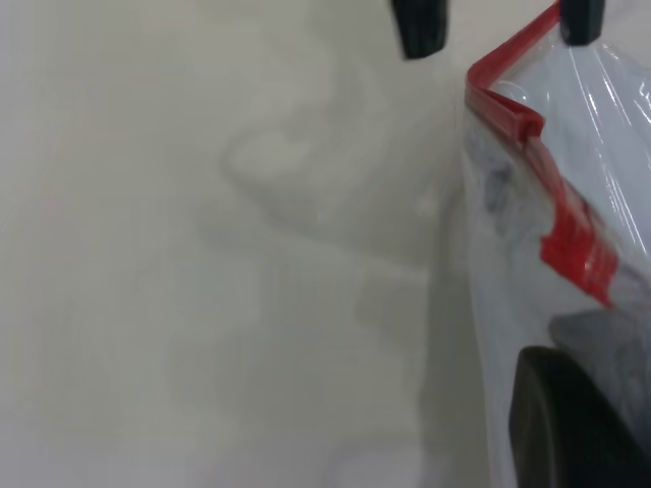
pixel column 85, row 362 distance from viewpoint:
12 in
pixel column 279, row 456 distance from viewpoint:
11 in
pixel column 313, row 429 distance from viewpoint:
11 in
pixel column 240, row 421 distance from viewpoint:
11 in
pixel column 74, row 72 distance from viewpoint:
16 in
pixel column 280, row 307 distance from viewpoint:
12 in
